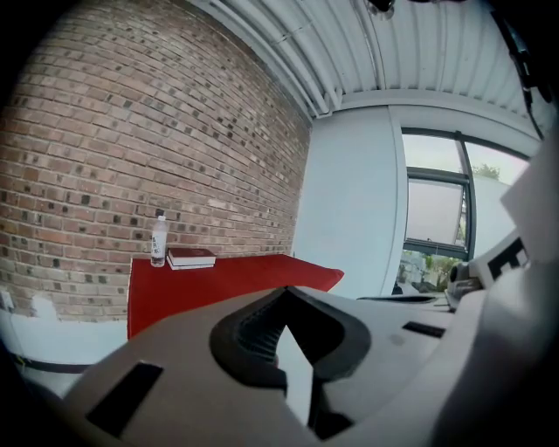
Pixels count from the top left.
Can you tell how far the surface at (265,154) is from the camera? 1.058 meters.
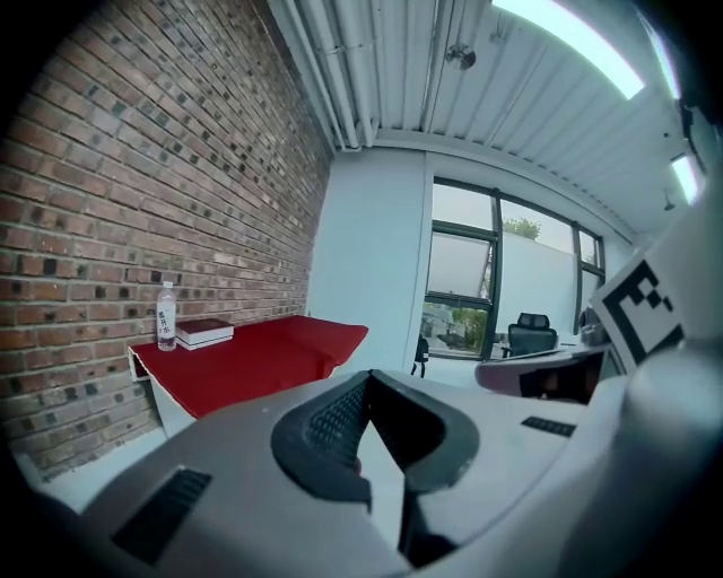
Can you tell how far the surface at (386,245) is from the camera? 1.644 meters.
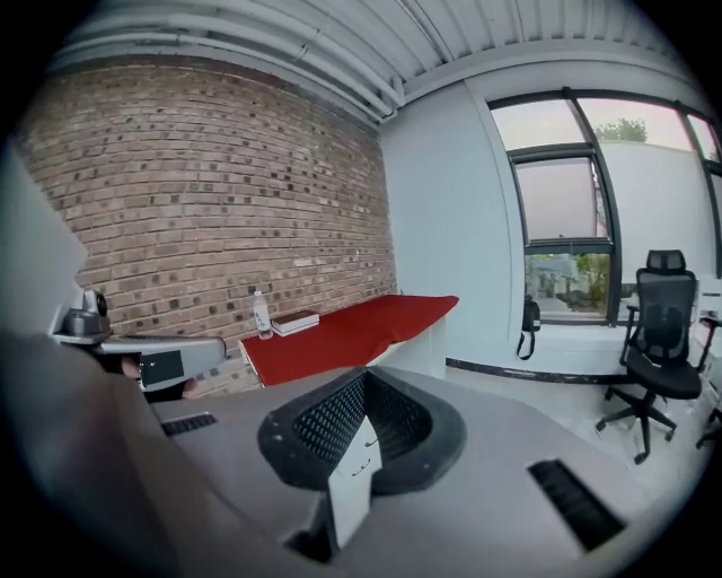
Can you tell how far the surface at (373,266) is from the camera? 1.508 meters.
